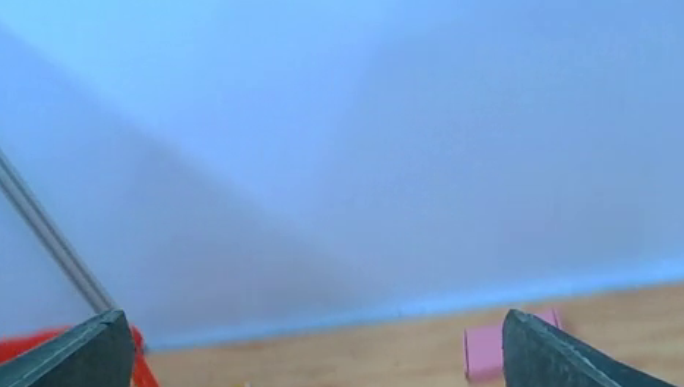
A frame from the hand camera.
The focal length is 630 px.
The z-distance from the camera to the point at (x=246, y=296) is 1.092 m.
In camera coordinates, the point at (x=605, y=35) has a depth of 0.723 m.
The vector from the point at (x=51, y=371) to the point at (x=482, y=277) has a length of 0.879 m.
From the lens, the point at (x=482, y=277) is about 0.935 m away.
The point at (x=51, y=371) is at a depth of 0.100 m.
